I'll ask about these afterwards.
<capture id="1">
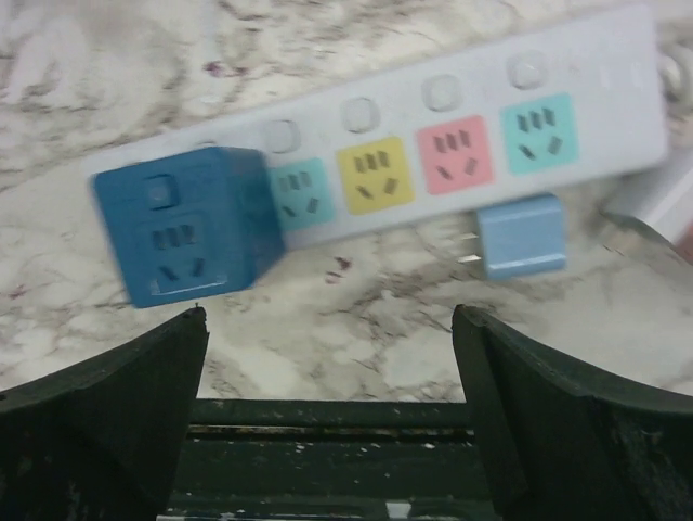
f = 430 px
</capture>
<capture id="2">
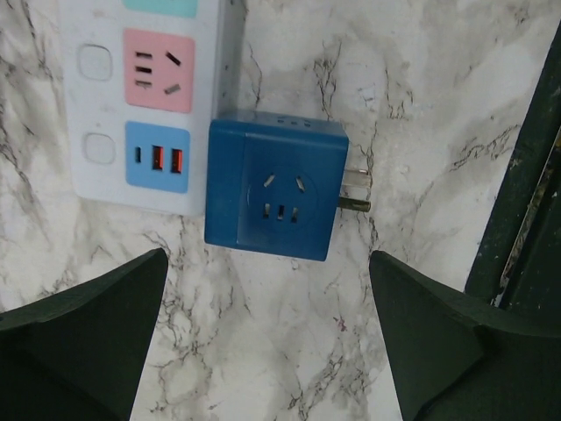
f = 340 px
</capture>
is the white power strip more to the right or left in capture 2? left
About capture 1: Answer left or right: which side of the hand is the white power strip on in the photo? right
